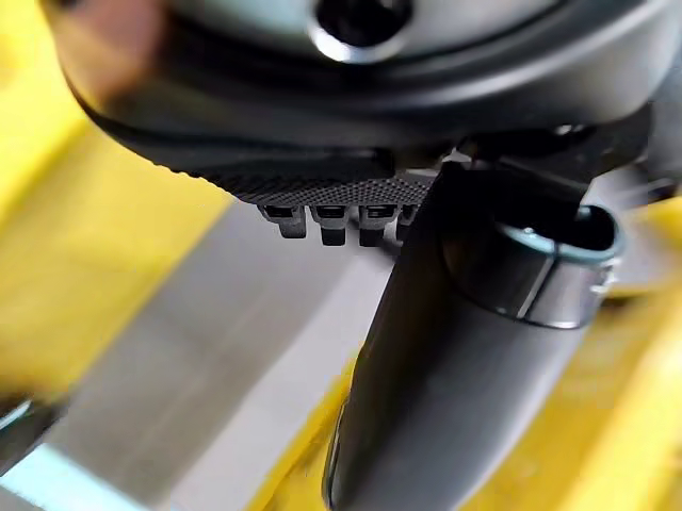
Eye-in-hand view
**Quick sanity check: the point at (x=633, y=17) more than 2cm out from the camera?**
yes

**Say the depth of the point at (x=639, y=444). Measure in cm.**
18.3cm

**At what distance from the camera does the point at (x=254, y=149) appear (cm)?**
6.5cm

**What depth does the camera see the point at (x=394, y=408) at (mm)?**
68mm

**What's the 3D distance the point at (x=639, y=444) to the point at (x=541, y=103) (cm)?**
23.0cm

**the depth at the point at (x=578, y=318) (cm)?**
5.5cm

